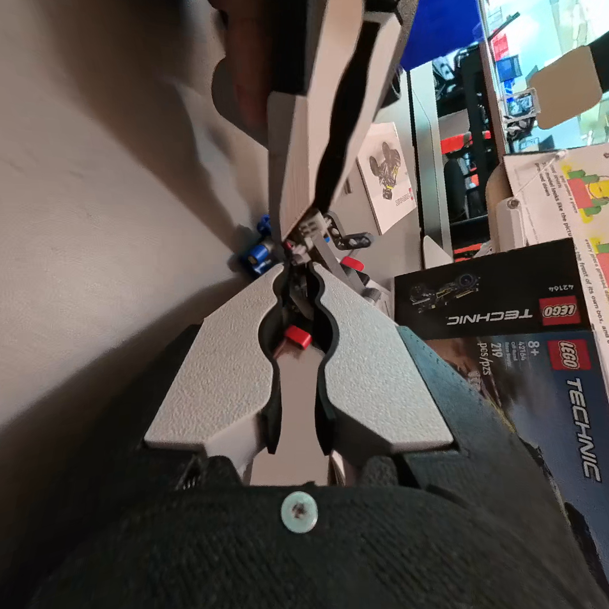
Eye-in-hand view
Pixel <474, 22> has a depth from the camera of 38.1 centimetres.
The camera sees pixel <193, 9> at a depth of 15.4 centimetres.
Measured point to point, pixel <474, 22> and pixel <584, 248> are 30.8 centimetres apart.
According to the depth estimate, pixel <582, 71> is 143.8 centimetres from the camera.
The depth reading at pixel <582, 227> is 32.1 centimetres.
